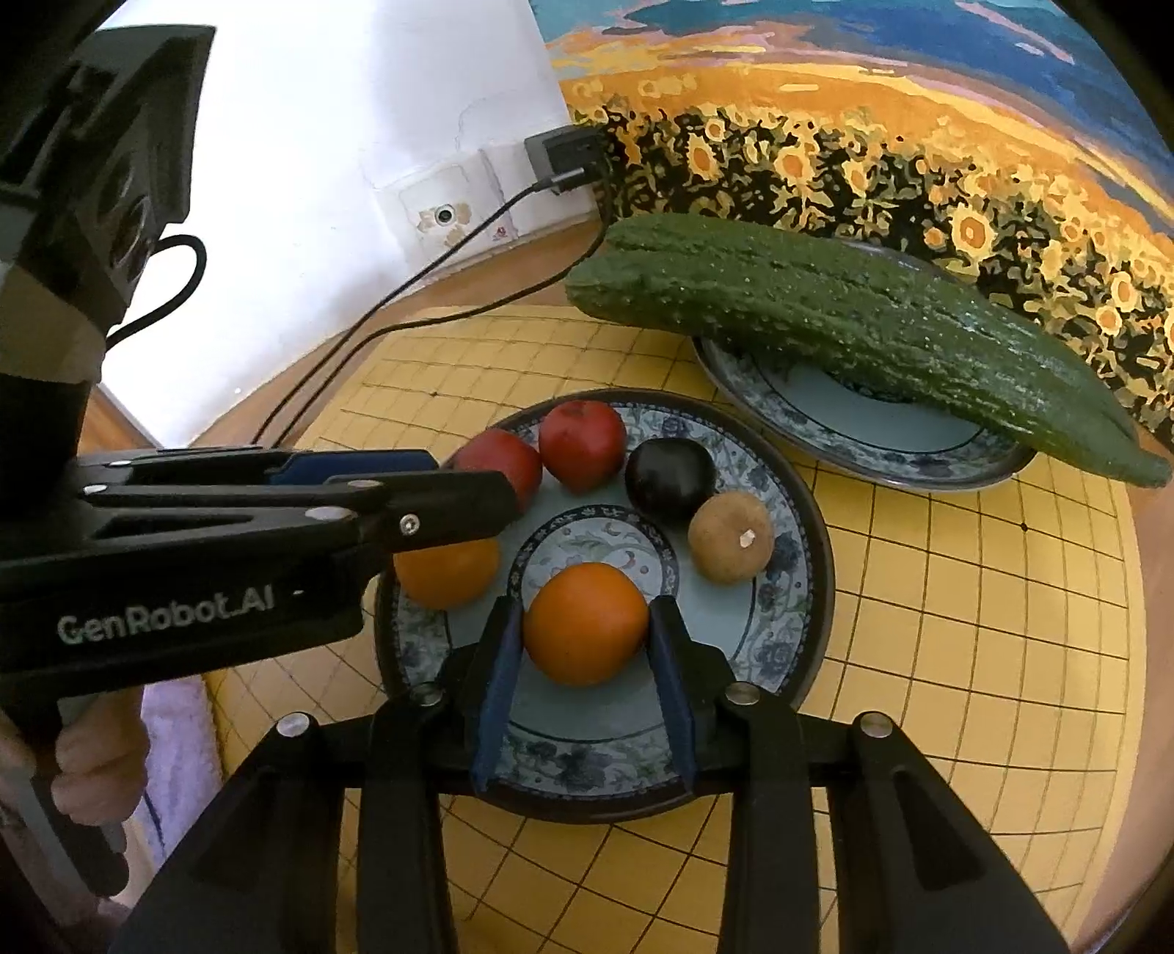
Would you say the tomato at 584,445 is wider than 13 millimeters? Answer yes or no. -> yes
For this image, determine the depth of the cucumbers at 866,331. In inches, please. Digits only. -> 4.6
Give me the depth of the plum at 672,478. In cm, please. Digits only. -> 13.3
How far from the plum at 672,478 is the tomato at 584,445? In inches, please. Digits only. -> 1.2
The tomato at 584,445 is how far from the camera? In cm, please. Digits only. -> 14.5
